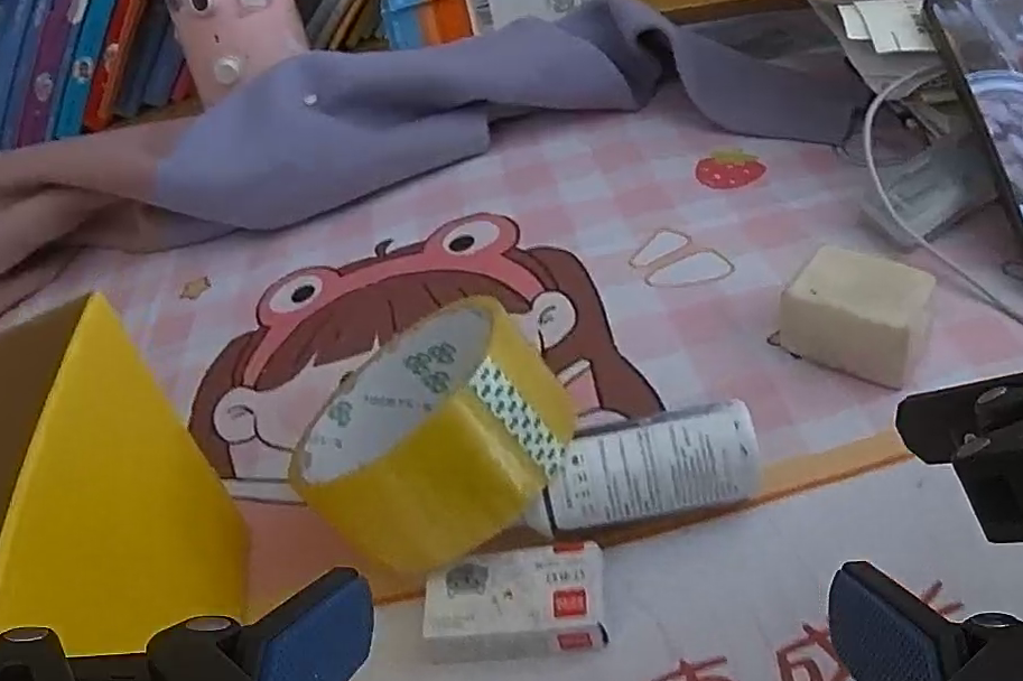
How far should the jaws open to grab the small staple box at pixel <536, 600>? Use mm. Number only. 33
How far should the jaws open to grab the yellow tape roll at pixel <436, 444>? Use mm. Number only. 85
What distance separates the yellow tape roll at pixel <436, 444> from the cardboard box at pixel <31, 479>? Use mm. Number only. 113
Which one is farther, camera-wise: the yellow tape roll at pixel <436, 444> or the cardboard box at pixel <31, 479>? yellow tape roll
